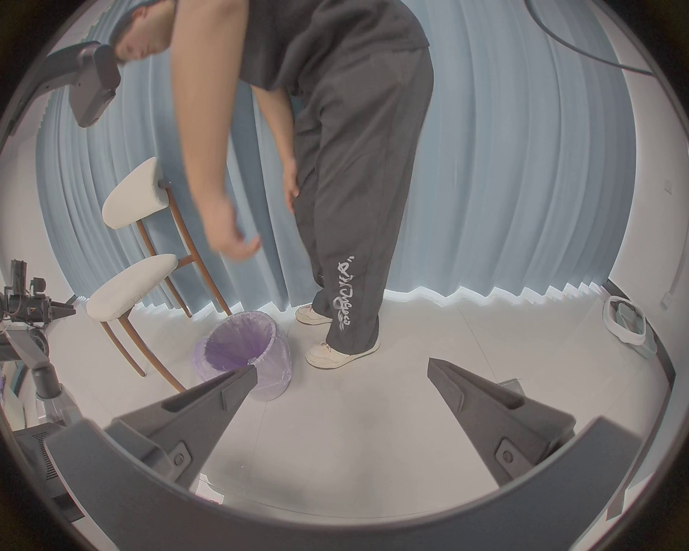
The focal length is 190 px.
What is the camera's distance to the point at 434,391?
514 mm

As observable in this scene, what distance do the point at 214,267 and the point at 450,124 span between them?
1132 millimetres

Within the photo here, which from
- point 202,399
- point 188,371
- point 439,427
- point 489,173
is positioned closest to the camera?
point 202,399

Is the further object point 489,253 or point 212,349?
point 489,253

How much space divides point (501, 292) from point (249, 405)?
1331mm

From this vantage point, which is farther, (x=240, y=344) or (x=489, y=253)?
(x=489, y=253)

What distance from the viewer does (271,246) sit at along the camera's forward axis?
27.64 inches

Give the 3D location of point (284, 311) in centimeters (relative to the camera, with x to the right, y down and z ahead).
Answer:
(-30.6, 17.7, 90.9)

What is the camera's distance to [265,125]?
477 mm

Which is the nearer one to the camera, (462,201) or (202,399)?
(202,399)

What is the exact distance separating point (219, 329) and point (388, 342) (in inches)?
24.25

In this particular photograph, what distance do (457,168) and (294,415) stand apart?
0.97 meters

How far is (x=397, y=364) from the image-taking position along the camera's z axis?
24.48 inches

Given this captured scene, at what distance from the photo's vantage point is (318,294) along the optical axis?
0.82 meters

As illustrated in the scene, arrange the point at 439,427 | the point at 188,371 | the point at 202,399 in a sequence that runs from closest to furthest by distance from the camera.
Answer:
the point at 202,399, the point at 439,427, the point at 188,371

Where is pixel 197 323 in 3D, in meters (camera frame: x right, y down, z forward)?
(-0.841, 0.264, 0.868)

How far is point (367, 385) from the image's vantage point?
56.6 cm

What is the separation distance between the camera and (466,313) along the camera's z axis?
0.79 metres

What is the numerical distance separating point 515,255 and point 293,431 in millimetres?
1142

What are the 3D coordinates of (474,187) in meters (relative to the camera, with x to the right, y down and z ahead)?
(0.451, -0.311, 0.530)

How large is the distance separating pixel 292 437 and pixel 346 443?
160 mm

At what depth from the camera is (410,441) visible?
397mm

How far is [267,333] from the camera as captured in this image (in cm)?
52.5
